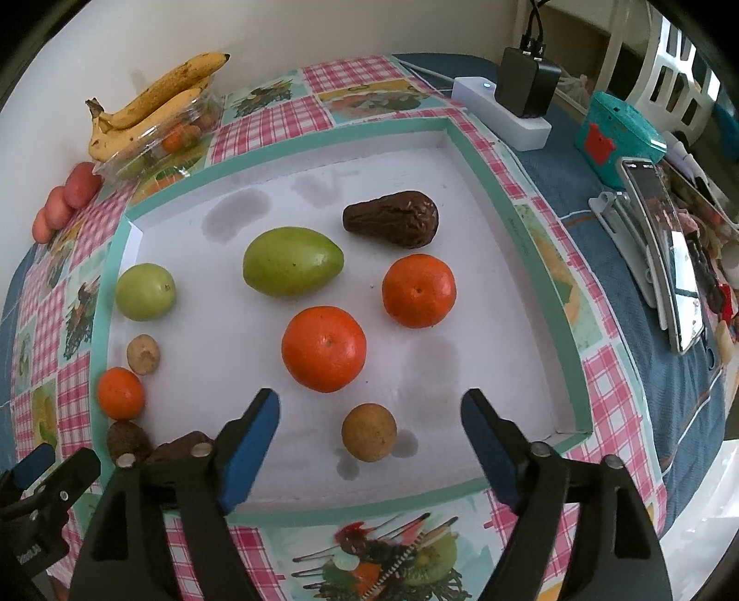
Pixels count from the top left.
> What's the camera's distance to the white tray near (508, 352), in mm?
Looks like 141 mm.
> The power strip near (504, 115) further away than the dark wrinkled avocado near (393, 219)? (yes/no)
Yes
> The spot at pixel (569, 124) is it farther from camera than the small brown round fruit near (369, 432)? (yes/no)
Yes
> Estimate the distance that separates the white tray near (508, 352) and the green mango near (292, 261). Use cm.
Close to 12.3 cm.
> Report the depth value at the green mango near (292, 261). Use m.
I'd say 0.132 m.
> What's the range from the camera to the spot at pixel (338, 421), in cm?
Roughly 13.6 cm.
